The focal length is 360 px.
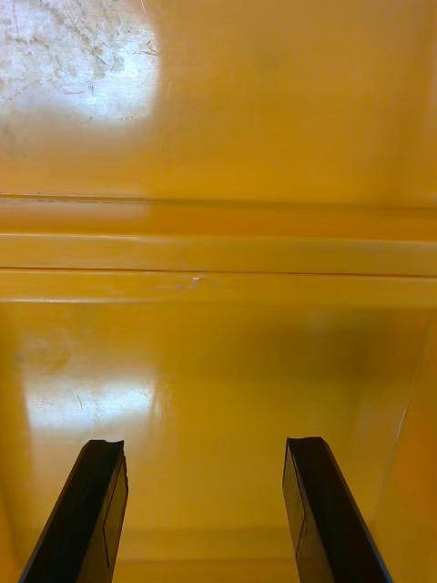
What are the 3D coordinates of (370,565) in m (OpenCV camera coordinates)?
(0.029, 0.051, 0.064)

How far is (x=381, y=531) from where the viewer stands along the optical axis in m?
0.293

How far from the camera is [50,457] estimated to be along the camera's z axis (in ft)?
0.858

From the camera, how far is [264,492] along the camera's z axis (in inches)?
11.02

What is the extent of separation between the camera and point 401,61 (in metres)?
0.179

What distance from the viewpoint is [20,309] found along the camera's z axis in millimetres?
220

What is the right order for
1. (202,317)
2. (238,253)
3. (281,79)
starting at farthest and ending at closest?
1. (202,317)
2. (281,79)
3. (238,253)

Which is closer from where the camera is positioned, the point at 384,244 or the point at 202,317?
the point at 384,244

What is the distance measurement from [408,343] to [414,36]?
0.177 metres

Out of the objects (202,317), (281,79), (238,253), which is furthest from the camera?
(202,317)

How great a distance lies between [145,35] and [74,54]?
3.6cm

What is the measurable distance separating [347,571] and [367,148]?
0.190 metres

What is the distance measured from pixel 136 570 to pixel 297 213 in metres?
0.323

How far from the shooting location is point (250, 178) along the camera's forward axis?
19.7cm

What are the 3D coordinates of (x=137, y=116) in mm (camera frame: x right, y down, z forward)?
(-38, -86, 184)

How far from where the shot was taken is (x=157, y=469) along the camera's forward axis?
0.268 metres

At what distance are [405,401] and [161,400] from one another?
6.85 inches

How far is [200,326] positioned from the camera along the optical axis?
22.8cm

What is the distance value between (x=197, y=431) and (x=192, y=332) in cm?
8.0

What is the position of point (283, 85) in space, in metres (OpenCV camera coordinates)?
(0.038, -0.101, 0.181)

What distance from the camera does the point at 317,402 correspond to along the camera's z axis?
0.251 meters

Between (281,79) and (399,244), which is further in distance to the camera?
(281,79)

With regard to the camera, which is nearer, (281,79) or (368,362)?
(281,79)
